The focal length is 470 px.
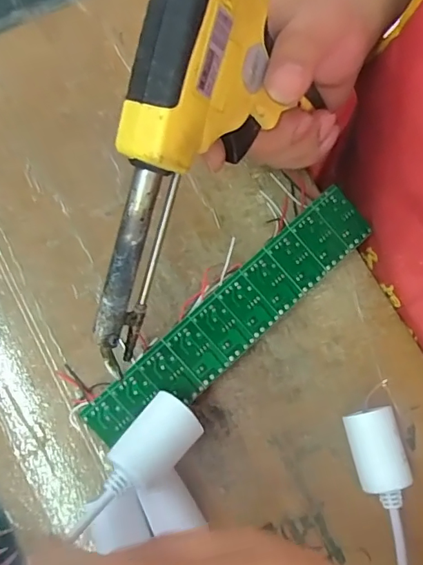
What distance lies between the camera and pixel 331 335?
0.29 meters

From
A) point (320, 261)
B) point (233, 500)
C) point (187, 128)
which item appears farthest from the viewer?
point (320, 261)

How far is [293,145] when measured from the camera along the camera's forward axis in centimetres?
27.4

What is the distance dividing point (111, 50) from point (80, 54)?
0.02 metres

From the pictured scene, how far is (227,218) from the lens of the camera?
314mm

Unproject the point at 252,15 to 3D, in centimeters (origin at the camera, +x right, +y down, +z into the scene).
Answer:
(1.8, -11.5, 21.6)

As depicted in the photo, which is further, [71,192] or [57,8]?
[57,8]

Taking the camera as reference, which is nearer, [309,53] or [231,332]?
[309,53]

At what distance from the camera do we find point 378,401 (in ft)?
0.90

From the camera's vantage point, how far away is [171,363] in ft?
0.89

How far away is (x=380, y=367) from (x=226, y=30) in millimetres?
199

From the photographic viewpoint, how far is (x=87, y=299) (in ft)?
0.97

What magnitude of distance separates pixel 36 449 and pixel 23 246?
0.12 metres

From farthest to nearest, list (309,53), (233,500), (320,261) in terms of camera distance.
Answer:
(320,261) → (233,500) → (309,53)

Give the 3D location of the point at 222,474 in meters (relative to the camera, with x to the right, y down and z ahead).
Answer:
(0.007, 0.112, 0.267)

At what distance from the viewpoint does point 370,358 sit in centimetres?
28.5

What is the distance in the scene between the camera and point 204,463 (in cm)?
27.1

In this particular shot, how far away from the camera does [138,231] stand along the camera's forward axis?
215 mm

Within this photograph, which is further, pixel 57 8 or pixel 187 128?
pixel 57 8

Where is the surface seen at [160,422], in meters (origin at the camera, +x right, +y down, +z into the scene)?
(-0.026, 0.071, 0.236)

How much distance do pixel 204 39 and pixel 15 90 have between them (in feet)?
0.64

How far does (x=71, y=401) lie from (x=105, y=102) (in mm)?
202

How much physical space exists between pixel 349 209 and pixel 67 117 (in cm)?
19.7
